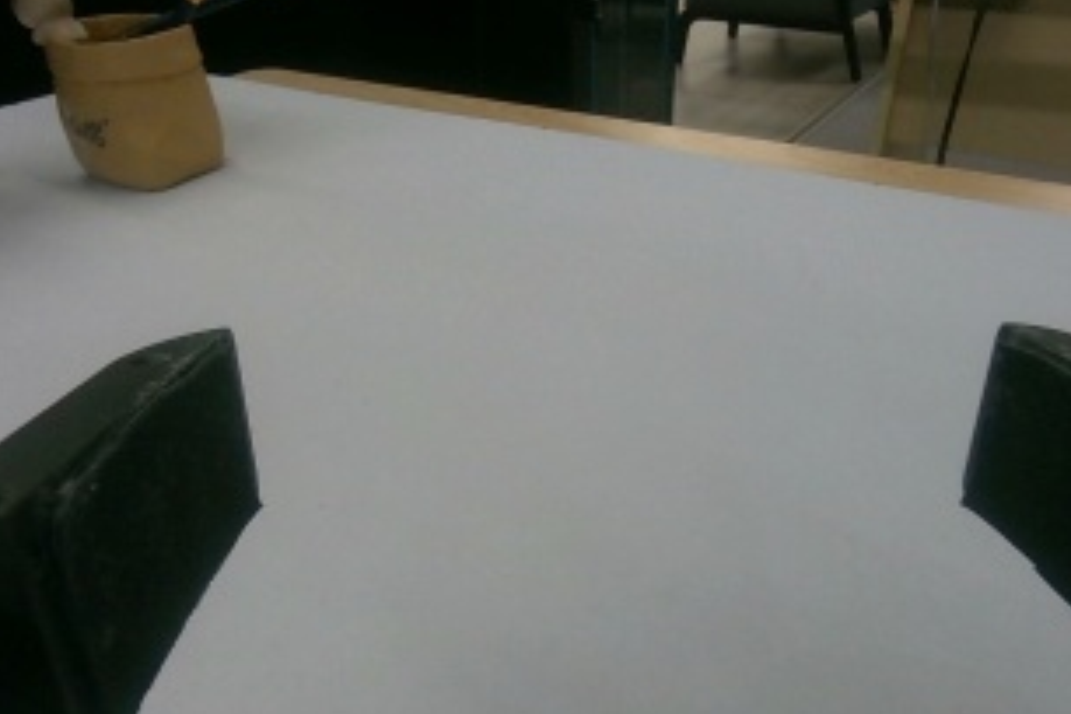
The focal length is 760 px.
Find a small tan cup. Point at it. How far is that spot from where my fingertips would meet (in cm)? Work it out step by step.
Where the fingertips would meet: pixel (615, 436), depth: about 11.2 cm
Small tan cup: pixel (141, 124), depth: about 39.4 cm
Forward = object depth - fingertip depth = 39.4 - 11.2 = 28.2 cm
Right of the fingertips: about -22.4 cm
Down from the fingertips: about -14.2 cm
Straight-line distance = sqrt(forward^2 + right^2 + down^2) = sqrt(28.2^2 + (-22.4)^2 + (-14.2)^2) = 38.7 cm
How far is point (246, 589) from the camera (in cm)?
18.8
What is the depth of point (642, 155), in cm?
43.4
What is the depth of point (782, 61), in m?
3.489
